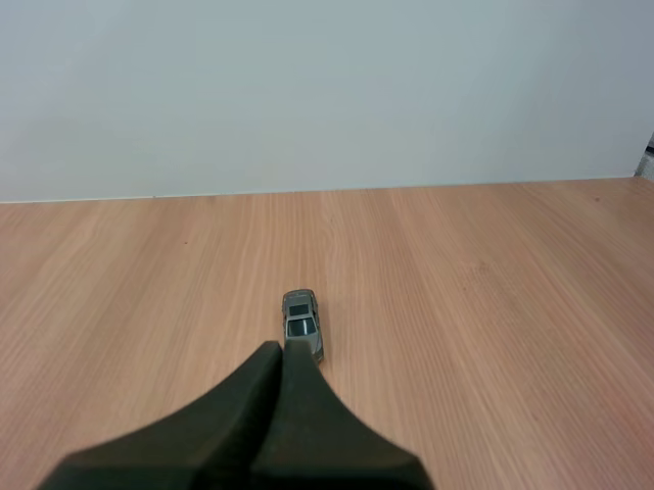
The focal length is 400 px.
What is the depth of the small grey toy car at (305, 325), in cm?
27.4
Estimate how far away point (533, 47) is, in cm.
41.2
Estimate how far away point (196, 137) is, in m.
0.443
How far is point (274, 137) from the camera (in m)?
0.449
